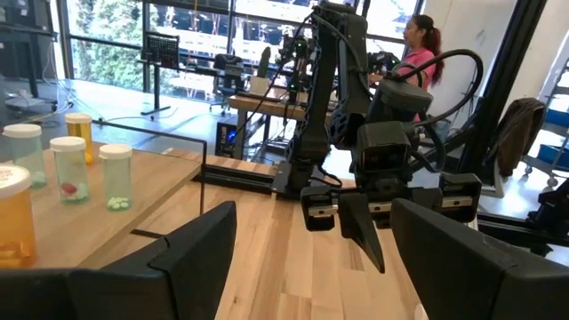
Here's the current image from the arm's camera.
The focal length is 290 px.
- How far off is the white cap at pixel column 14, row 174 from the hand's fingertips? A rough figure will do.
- It measures 20cm.
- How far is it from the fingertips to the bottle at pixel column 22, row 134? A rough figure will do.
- It measures 32cm.
